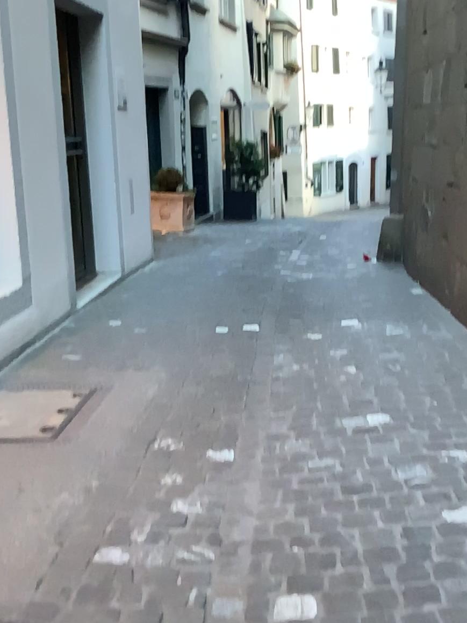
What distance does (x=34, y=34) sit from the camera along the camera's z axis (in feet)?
15.9

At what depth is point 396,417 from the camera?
361cm

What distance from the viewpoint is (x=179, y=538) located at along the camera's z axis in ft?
8.62

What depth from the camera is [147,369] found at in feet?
14.7

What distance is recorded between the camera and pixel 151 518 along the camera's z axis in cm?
277

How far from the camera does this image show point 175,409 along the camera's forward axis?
3831 mm

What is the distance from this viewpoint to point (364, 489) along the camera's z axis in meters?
2.88

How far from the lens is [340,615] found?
85.0 inches

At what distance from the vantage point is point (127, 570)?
2.45 meters
